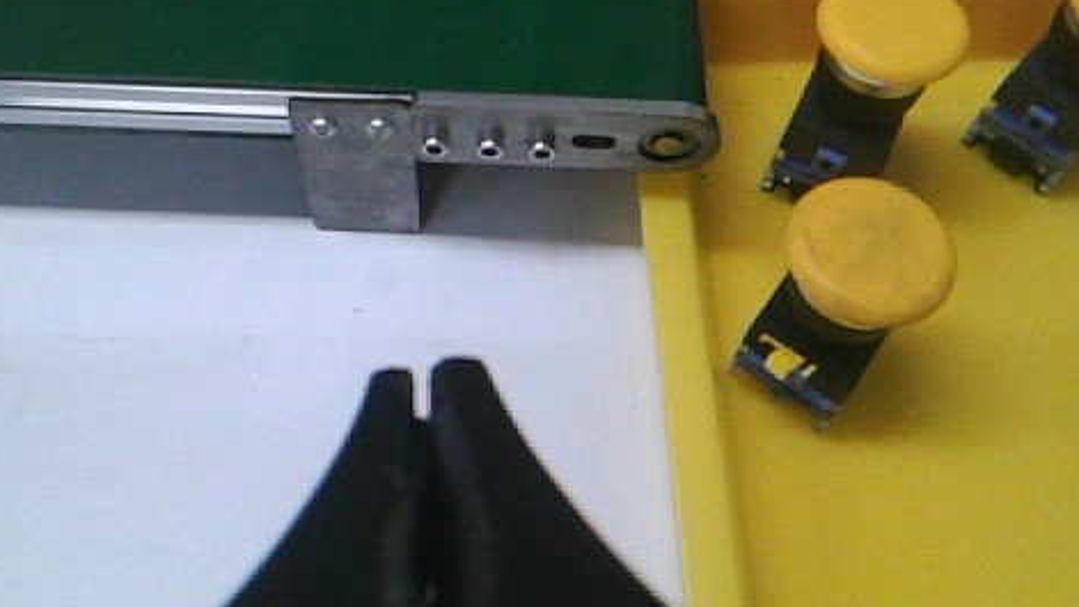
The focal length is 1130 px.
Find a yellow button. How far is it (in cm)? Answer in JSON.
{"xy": [871, 253], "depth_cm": 26.1}
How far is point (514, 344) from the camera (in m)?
0.336
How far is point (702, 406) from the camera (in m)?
0.291
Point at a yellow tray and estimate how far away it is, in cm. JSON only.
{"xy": [942, 555], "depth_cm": 29.5}
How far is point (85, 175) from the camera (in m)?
0.371
